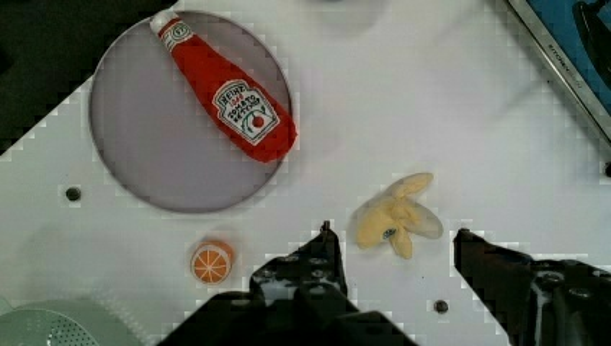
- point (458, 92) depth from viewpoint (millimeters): 576
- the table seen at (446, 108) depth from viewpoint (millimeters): 576
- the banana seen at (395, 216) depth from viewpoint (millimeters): 568
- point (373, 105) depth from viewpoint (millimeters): 575
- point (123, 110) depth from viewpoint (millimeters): 560
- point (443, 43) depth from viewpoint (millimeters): 573
